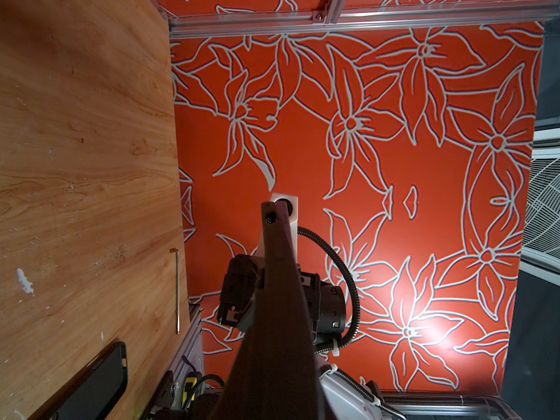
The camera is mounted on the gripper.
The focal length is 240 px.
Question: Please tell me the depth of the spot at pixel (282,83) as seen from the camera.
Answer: 24.5 in

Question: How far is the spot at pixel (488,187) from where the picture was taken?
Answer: 26.4 in

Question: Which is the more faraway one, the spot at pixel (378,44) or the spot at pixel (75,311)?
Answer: The spot at pixel (378,44)

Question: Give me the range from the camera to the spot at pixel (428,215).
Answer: 26.8 in

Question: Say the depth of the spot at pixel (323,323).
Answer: 11.8 in

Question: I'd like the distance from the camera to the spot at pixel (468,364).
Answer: 30.0 in

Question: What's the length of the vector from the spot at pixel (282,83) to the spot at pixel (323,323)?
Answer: 21.8 in

